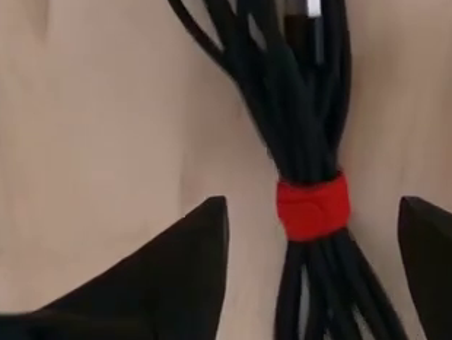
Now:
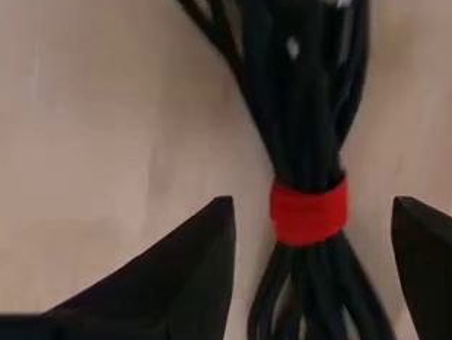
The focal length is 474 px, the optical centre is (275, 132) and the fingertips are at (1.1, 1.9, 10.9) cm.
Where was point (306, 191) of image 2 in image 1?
[301, 185]
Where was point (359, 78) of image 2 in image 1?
[345, 82]
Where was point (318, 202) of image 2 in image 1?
[314, 195]
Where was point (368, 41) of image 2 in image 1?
[348, 49]
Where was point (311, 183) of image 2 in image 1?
[305, 176]
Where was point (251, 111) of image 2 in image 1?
[254, 119]
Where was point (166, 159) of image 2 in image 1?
[194, 171]
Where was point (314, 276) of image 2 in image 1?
[320, 273]
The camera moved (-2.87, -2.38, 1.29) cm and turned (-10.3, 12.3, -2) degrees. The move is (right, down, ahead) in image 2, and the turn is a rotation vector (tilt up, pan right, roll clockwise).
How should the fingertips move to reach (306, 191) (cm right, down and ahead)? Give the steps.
In image 1: (301, 185)
Lens distortion: small
Corrected for the turn = (301, 185) rotated by (10.3, -12.3, 2) degrees = (198, 98)
Parallax in x = 198 − 306 = -108 px
Pixels from centre = 198 − 275 = -77 px
Depth = (focal length × move right − pixels from centre × move ahead) / parallax = (474 × (-2.87) − (-77) × 1.29) / (-108) = (-1360.38 − (-99.33)) / (-108) = -1261.05 / (-108) = 11.7 cm
Right of the camera = (x − centre x) × depth / focal length = (306 − 275) × 11.7 / 474 = 0.8 cm
Down from the camera = (y − centre y) × depth / focal length = (191 − 132) × 11.7 / 474 = 1.5 cm
Offset = (right, down, depth) − fingertips = (0.8, 1.5, 11.7) − (1.1, 1.9, 10.9) = (-0.3, -0.4, 0.8) cm
If I closed now, would that point be between the fingertips? maybe
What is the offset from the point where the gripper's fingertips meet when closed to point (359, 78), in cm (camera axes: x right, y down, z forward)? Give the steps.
In image 1: (345, 82)
Lens distortion: small
Corrected for the turn = (345, 82) rotated by (10.3, -12.3, 2) degrees = (246, -5)
Parallax in x = 246 − 359 = -113 px
Pixels from centre = 246 − 275 = -29 px
Depth = (focal length × move right − pixels from centre × move ahead) / parallax = (474 × (-2.87) − (-29) × 1.29) / (-113) = (-1360.38 − (-37.41)) / (-113) = -1322.97 / (-113) = 11.7 cm
Right of the camera = (x − centre x) × depth / focal length = (359 − 275) × 11.7 / 474 = 2.1 cm
Down from the camera = (y − centre y) × depth / focal length = (78 − 132) × 11.7 / 474 = -1.3 cm
Offset = (right, down, depth) − fingertips = (2.1, -1.3, 11.7) − (1.1, 1.9, 10.9) = (1.0, -3.2, 0.8) cm
If I closed now, would that point be between the fingertips? no
